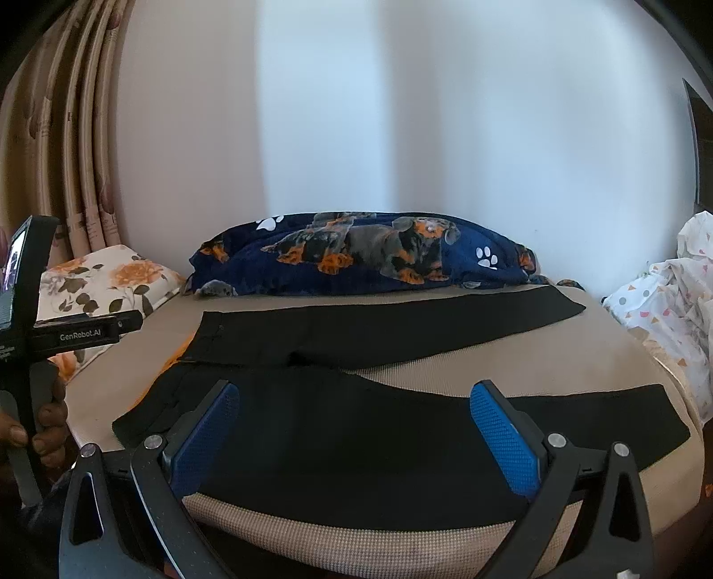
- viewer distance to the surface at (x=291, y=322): 50.2 centimeters.
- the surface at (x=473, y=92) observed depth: 50.5 centimeters.
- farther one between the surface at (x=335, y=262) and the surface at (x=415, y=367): The surface at (x=335, y=262).
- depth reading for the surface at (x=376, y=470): 23.2 centimeters.
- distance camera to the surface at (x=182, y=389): 33.4 centimeters.
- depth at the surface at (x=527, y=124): 50.8 centimeters.
